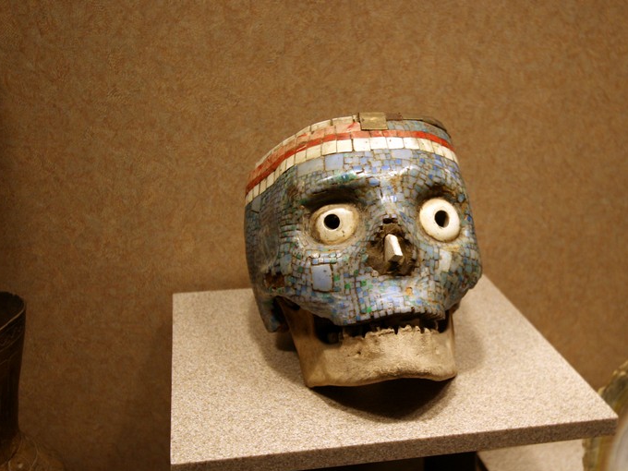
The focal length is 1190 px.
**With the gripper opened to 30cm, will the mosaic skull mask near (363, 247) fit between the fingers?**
yes

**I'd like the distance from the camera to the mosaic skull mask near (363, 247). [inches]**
30.8in

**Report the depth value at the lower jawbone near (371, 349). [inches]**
30.7in

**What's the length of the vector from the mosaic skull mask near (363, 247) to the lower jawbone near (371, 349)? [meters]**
0.067m

